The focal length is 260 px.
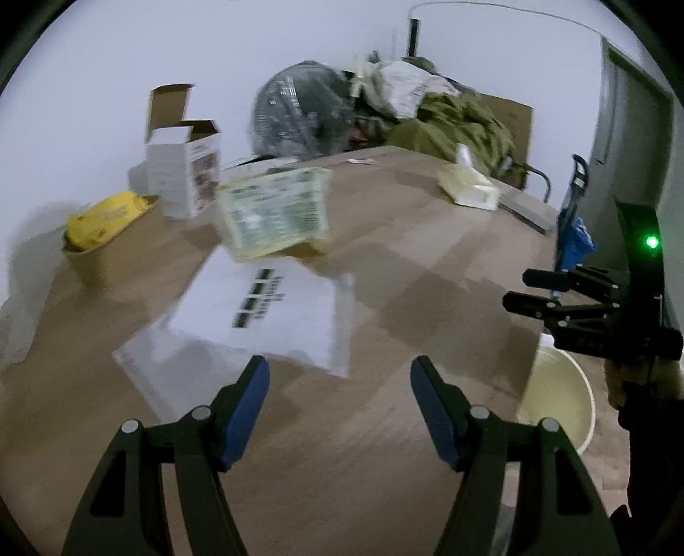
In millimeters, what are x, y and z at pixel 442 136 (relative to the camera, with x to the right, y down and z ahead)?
(362, -532, 732)

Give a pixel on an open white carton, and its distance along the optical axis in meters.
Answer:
(184, 171), 0.304 meters

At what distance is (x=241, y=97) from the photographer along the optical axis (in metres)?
0.610

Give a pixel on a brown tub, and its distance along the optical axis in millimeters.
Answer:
(114, 255), 228 millimeters

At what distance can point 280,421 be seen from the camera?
153 mm

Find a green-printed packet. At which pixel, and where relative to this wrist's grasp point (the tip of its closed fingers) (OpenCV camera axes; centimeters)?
(278, 210), offset (-5.9, -11.7, 12.1)

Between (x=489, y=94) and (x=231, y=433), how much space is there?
89.77 inches

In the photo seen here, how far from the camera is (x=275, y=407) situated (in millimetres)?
160

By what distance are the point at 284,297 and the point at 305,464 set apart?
13.3 cm

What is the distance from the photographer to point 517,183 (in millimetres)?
1165

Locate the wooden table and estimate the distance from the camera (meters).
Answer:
(406, 265), 0.289 meters

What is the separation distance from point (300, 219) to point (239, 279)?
0.084 meters

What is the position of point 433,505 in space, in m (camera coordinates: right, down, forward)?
(0.059, 0.131, 0.112)

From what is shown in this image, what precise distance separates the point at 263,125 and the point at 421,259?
731 mm

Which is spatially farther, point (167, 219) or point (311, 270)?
point (167, 219)

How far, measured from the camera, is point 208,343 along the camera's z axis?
18.1cm

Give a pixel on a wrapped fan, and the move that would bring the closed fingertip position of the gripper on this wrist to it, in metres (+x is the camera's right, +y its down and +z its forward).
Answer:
(299, 116), offset (-0.119, -0.599, 0.571)

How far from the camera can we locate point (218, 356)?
184 millimetres

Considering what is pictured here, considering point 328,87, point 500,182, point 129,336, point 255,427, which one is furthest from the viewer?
point 328,87

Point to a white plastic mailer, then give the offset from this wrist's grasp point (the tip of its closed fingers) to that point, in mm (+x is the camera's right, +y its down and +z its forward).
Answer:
[265, 312], offset (-57, -18, 73)

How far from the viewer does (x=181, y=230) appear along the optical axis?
0.332m

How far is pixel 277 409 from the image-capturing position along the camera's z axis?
0.524ft

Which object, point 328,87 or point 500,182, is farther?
point 328,87
